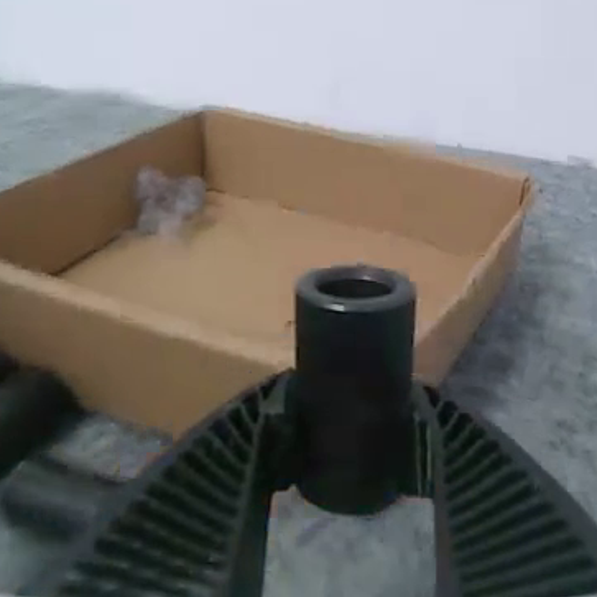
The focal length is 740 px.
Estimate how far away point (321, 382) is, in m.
0.112
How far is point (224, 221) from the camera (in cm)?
32.5
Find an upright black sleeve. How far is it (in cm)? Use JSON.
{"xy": [354, 372], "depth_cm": 11.1}
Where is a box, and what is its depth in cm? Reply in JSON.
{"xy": [38, 298], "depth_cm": 19.7}
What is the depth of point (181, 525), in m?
0.088
